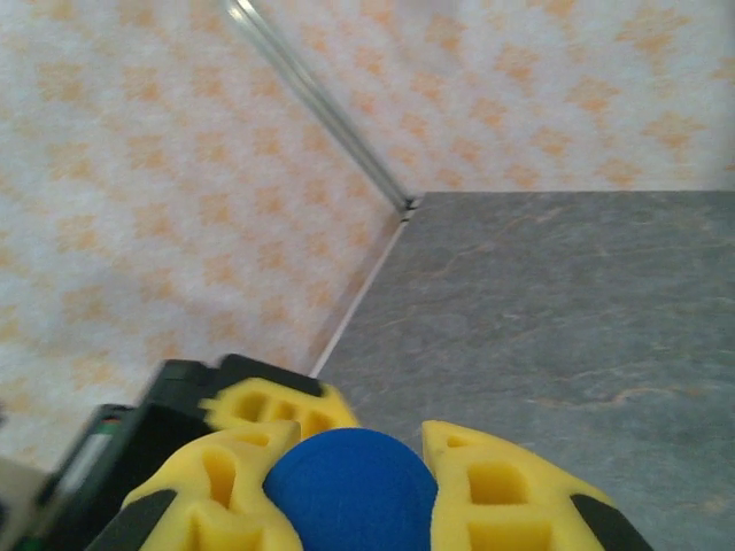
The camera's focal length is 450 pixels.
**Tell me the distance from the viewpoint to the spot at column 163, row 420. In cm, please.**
15.1 cm

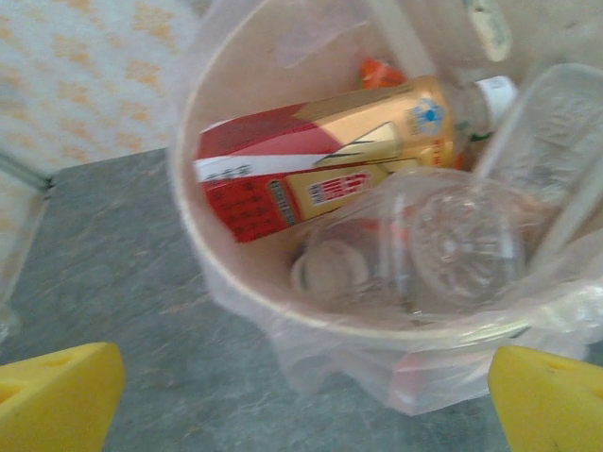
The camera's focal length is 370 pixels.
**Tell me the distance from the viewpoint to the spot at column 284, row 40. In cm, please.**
26.1 cm

